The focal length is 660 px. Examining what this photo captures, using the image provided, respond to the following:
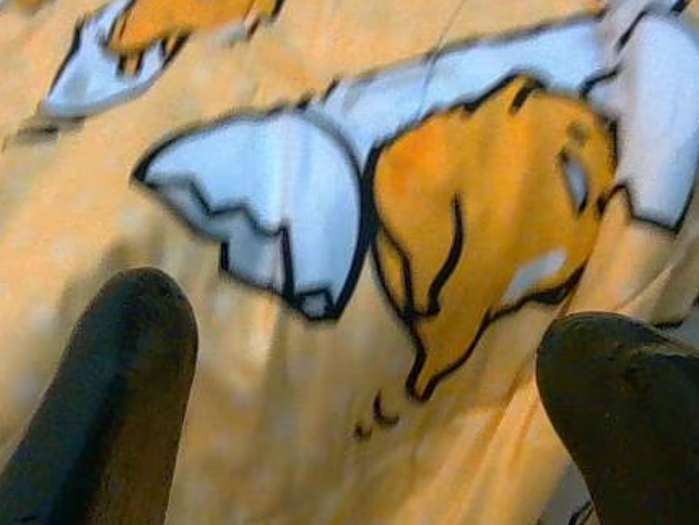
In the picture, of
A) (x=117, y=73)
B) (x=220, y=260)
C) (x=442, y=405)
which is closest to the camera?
(x=220, y=260)

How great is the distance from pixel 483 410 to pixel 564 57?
18.2 cm

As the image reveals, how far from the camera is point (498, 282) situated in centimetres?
30.4

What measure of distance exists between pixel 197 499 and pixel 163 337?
21.1cm

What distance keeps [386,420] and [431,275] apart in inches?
2.76

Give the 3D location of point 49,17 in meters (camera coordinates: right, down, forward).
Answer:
(-0.212, -0.173, 0.459)

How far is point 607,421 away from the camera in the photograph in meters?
0.087

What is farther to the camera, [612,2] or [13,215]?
[612,2]

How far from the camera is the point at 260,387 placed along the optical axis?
0.272 metres

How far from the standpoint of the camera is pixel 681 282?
32.6cm

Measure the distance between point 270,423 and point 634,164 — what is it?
0.672ft

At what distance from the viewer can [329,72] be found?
34.1 cm

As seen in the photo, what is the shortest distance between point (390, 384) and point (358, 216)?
7.6 centimetres

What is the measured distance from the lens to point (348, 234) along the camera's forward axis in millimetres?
285

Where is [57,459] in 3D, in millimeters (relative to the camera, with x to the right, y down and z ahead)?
(-27, 18, 60)

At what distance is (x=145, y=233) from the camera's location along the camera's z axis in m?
0.274

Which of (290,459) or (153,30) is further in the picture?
(153,30)

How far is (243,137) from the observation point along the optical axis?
302mm

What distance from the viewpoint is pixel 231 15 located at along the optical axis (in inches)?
16.12

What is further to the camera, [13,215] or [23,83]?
[23,83]

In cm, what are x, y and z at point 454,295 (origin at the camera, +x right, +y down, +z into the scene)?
(4.7, 1.5, 29.7)

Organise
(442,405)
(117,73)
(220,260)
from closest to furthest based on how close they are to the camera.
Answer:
(220,260) < (442,405) < (117,73)

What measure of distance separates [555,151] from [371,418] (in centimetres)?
15.2
